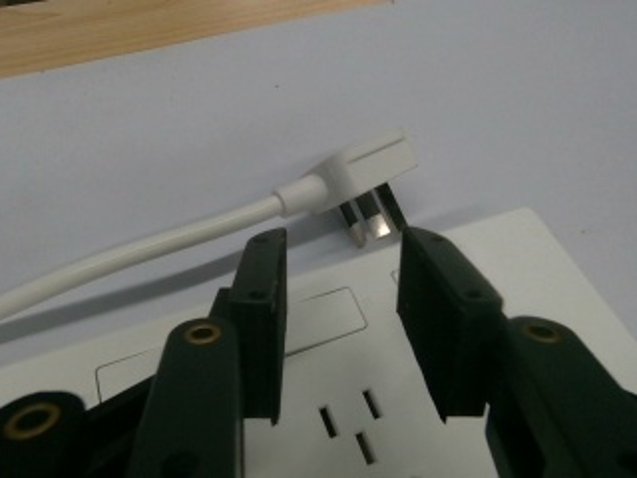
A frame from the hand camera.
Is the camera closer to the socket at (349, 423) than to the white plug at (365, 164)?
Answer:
Yes.
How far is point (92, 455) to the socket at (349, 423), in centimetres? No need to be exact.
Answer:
7 cm.
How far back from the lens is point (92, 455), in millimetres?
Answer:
60 mm.
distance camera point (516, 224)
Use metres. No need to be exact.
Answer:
0.15 m.
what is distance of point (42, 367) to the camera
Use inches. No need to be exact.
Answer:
4 in.
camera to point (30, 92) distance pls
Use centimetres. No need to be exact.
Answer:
19 cm.
